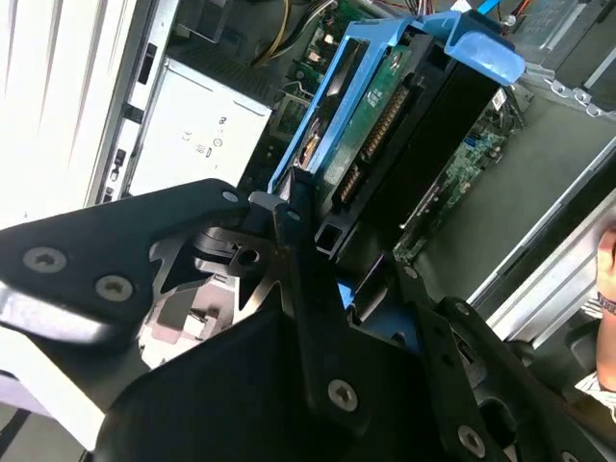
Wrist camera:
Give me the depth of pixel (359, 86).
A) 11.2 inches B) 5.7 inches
B
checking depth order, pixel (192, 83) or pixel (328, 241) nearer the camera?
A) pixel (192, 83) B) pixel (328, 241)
B
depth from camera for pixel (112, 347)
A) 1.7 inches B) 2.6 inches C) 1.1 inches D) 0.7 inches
B
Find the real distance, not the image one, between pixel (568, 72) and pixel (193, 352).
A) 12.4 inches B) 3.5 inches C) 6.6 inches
A
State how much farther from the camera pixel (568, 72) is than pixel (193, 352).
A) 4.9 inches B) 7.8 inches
B
